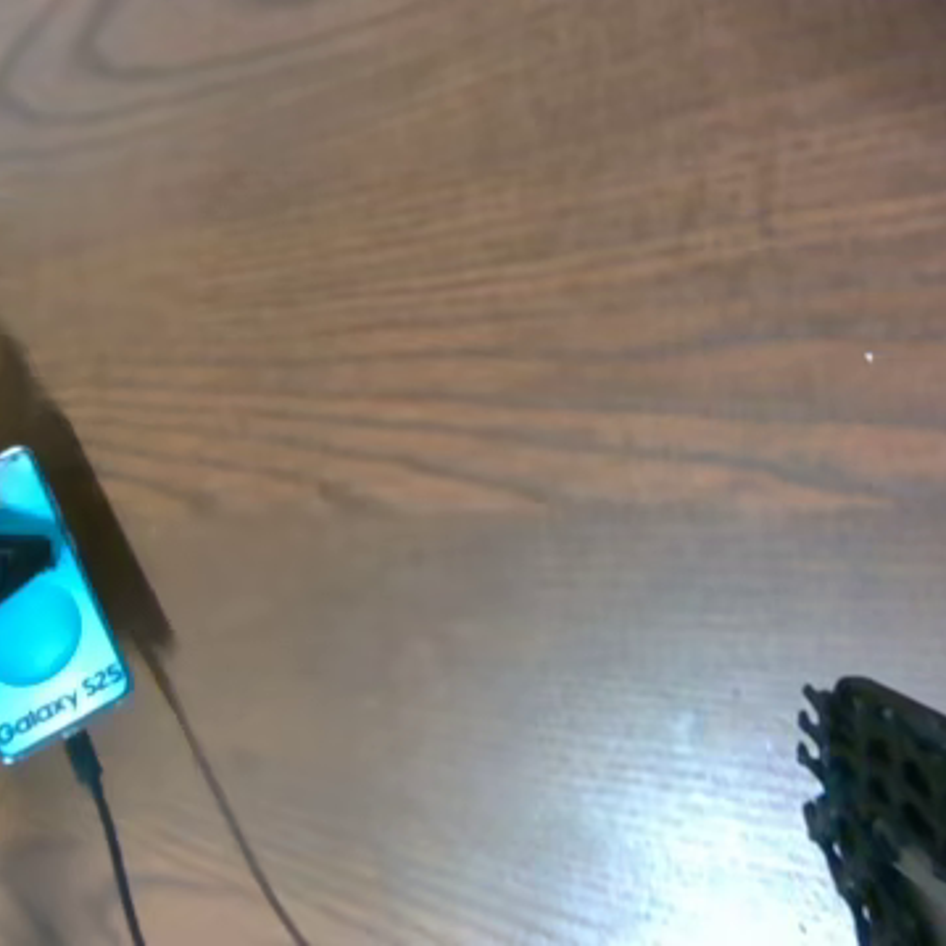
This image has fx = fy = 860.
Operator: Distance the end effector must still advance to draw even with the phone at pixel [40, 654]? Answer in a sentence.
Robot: The approach-axis offset between the TCP and the phone at pixel [40, 654] is 26 centimetres.
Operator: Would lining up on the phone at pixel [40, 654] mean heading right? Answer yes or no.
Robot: no
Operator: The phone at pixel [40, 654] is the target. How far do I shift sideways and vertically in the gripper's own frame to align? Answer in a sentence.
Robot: To line the gripper up with the phone at pixel [40, 654] in its own frame, it should move 15 centimetres left and 18 centimetres down.
